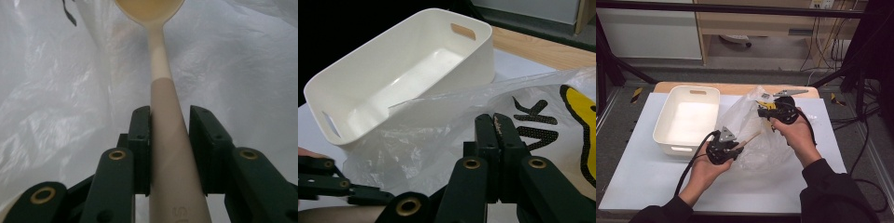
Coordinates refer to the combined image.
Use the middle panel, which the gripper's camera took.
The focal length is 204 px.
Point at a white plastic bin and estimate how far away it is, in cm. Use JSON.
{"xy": [404, 70], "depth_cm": 43.8}
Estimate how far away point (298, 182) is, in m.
0.152
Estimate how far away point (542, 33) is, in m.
1.442
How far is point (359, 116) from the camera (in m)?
0.387
